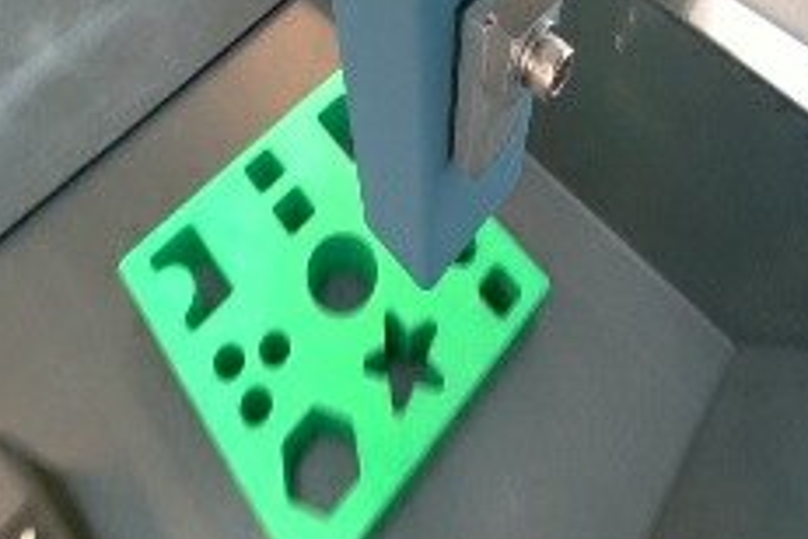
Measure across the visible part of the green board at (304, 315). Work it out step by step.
Physical size ≈ 23.5 cm
Endpoints: (189, 200), (436, 447)
Size in pixels = √((436 − 189)² + (447 − 200)²) = 349 px
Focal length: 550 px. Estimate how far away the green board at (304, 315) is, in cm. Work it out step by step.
Depth = focal length × physical size / size in pixels = 550 × 23.5 / 349 = 37.0 cm
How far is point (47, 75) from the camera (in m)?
0.47
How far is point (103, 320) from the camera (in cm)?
43.6
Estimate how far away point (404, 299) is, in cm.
39.8
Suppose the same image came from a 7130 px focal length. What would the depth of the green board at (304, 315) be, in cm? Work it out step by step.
Depth = focal length × physical size / size in pixels = 7130 × 23.5 / 349 = 480.1 cm
